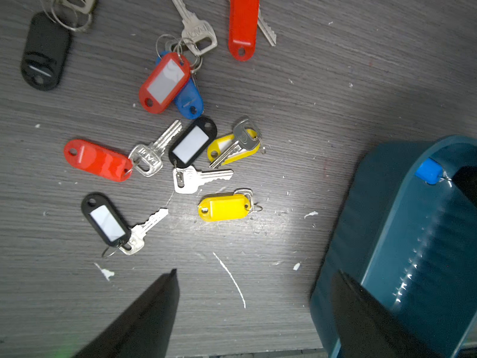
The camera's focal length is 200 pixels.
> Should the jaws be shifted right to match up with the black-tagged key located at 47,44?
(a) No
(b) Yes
(a) No
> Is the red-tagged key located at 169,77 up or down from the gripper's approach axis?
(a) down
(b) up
(b) up
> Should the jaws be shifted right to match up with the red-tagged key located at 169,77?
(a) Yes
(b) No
(b) No
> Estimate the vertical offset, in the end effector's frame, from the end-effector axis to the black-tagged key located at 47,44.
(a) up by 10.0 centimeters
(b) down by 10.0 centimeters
(a) up by 10.0 centimeters
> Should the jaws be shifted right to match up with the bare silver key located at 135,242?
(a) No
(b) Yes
(a) No
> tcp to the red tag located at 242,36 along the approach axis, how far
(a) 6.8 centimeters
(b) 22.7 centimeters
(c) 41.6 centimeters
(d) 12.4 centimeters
(d) 12.4 centimeters
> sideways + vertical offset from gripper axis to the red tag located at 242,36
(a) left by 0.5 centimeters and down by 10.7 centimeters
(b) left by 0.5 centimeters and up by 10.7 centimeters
(b) left by 0.5 centimeters and up by 10.7 centimeters
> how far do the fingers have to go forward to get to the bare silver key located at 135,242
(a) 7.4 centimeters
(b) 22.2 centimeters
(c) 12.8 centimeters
(a) 7.4 centimeters
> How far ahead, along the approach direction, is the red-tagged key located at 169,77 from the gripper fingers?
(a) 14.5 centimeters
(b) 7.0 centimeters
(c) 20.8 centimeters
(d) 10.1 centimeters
(d) 10.1 centimeters
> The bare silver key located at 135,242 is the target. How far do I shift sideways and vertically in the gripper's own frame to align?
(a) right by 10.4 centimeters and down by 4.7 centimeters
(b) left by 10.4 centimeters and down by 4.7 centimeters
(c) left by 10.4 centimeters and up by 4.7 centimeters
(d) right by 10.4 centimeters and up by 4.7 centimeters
(b) left by 10.4 centimeters and down by 4.7 centimeters
